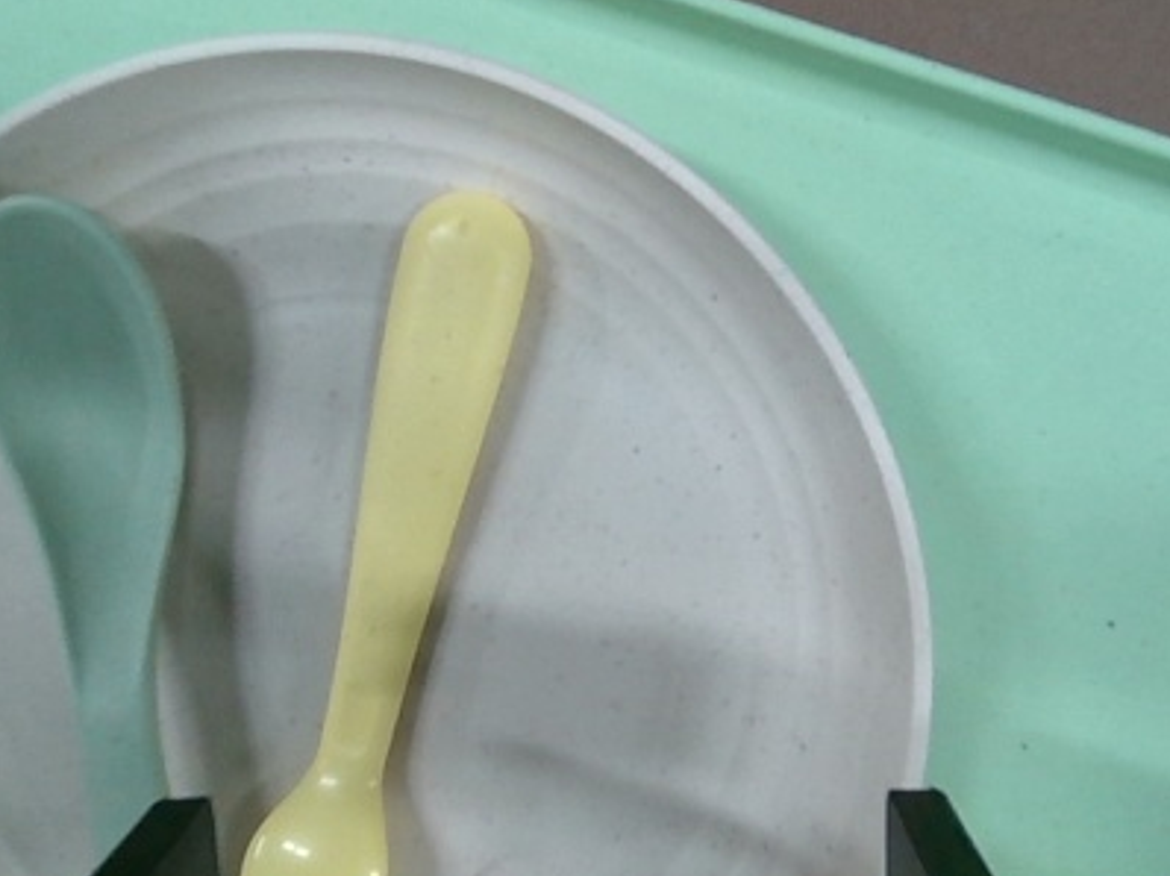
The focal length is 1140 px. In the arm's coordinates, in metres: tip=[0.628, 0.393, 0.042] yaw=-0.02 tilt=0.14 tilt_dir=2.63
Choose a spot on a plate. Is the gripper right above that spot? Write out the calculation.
Plate: pixel (665, 718)
Where the gripper would land: (590, 742)
Offset right in the image ≈ 0.013 m
Offset up in the image ≈ 0.005 m
Image right, in the arm's axes = (cos(yaw), sin(yaw)) = (cos(-0.02), sin(-0.02)) = (1.000, -0.020)
Image up, in the arm's axes = (-sin(yaw), cos(yaw)) = (0.020, 1.000)
Move = offset right × image right + offset up × image up = 0.013 × (1.000, -0.020) + 0.005 × (0.020, 1.000) = (0.013, 0.005) m
Goal = tip + move = (0.628, 0.393) + (0.013, 0.005) = (0.641, 0.398) m
Distance to move = √(0.013² + 0.005²) = 0.014 m
Lined up (within 0.02 m)? 0.014 < 0.02, so yes
